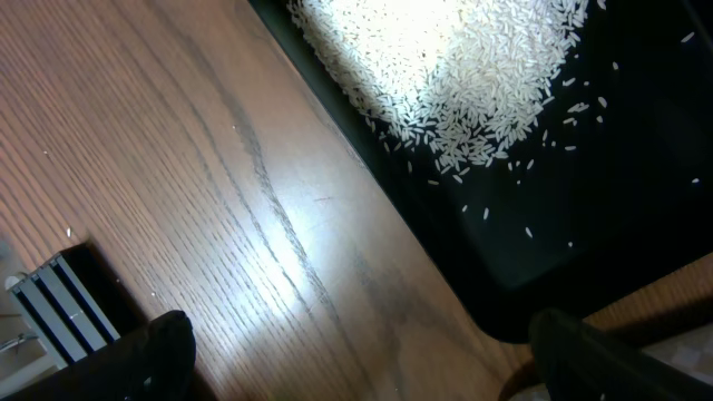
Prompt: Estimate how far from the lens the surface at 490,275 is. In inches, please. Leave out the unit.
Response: 8.6

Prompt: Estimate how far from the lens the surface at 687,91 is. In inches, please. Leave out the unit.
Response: 7.3

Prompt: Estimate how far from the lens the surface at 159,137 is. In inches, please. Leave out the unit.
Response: 9.3

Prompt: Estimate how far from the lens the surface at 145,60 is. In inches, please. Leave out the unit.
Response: 8.9

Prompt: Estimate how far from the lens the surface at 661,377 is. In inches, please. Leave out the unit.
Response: 2.4

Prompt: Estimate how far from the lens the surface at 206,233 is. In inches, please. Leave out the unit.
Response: 9.6

